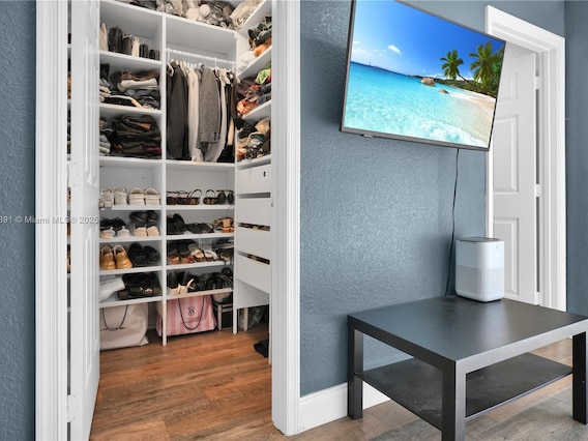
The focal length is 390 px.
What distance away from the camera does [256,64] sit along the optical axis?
2594 mm

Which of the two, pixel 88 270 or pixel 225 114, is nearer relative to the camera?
pixel 88 270

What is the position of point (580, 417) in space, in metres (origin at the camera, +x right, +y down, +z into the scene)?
(1.25, 0.86, 1.68)

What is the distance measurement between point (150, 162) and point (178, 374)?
4.62 feet

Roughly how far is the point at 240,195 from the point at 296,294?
132 cm

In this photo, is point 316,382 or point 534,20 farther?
point 534,20

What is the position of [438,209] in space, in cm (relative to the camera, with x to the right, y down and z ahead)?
(77, -6, 207)

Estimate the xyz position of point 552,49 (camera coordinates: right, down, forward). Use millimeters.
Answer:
(1803, -1196, 2692)

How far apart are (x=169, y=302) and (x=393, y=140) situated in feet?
6.38

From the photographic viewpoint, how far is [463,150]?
2170mm

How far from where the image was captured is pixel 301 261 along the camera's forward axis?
166 cm

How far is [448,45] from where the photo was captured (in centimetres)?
182

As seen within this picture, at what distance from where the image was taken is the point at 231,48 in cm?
323

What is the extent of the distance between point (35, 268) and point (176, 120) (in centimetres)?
186

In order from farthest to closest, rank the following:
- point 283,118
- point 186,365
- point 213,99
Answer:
point 213,99
point 186,365
point 283,118

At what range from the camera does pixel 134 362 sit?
7.83 ft

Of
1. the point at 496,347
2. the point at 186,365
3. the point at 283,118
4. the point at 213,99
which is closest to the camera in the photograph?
the point at 496,347

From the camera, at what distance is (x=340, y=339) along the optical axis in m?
1.76

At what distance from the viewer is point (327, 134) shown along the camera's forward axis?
1.72m

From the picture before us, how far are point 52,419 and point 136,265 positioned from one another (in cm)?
151

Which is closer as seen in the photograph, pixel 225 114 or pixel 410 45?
pixel 410 45

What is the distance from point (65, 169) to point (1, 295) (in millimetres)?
426

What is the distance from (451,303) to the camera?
1935 millimetres
